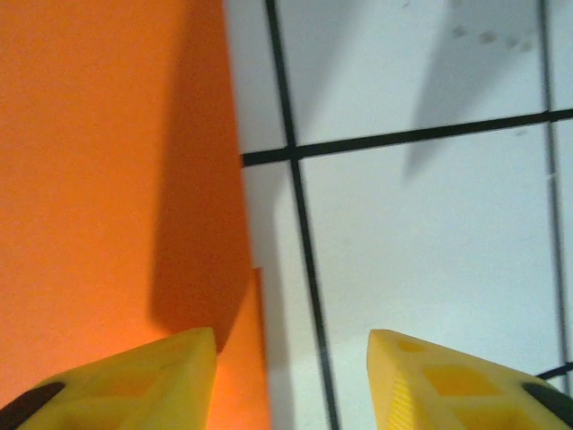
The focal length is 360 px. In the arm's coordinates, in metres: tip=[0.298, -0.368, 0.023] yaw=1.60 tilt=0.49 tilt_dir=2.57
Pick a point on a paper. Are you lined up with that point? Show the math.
Paper: pixel (107, 179)
Going straight down, the gripper lands at: (275, 325)
Error right in the picture ≈ -0.046 m
Error up in the picture ≈ 0.044 m
Picture right, in the arm's axes = (cos(yaw), sin(yaw)) = (cos(1.60), sin(1.60)) = (-0.029, 1.000)
Picture up, in the arm's axes = (-sin(yaw), cos(yaw)) = (-1.000, -0.029)
Move = error right × picture right + error up × picture up = -0.046 × (-0.029, 1.000) + 0.044 × (-1.000, -0.029) = (-0.043, -0.047) m
Target = tip + move = (0.298, -0.368) + (-0.043, -0.047) = (0.255, -0.415) m
Distance to move = √((-0.043)² + (-0.047)²) = 0.064 m
Lined up (within 0.02 m)? 0.064 ≥ 0.02, so no
